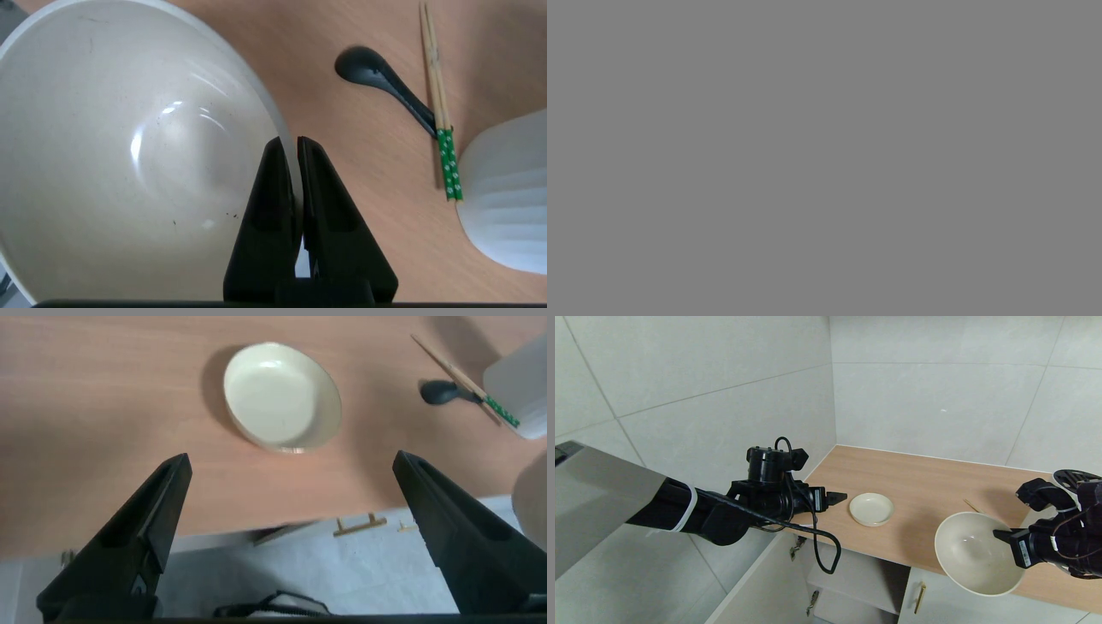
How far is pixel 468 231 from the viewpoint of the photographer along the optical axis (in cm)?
26.5

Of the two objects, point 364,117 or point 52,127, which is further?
point 364,117

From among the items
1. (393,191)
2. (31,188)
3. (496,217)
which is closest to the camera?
(31,188)

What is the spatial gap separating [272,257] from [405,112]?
0.270 m

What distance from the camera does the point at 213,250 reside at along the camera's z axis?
0.160 metres

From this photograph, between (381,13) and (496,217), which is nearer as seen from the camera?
(496,217)

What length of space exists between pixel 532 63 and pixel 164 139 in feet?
1.301

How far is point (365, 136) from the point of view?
0.287m

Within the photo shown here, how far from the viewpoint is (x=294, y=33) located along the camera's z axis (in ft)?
1.017

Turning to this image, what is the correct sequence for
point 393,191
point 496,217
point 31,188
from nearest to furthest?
point 31,188 → point 496,217 → point 393,191

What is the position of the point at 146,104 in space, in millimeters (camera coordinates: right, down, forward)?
(-70, -27, 155)

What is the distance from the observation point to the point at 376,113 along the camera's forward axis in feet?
0.955

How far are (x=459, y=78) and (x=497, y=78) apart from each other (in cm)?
4.3

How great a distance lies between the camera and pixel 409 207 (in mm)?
274

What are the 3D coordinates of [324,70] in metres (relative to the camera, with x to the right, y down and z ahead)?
(0.056, -0.089, 0.301)

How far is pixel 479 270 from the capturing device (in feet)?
0.869

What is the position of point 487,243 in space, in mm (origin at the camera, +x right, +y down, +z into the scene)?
(194, 82, 251)

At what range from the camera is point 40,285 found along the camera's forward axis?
129 millimetres

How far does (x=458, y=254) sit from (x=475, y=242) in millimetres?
19

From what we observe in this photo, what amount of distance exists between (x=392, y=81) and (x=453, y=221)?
149 mm

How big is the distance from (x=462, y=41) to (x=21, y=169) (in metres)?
0.405

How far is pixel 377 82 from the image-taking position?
276mm

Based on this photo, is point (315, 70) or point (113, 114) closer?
point (113, 114)
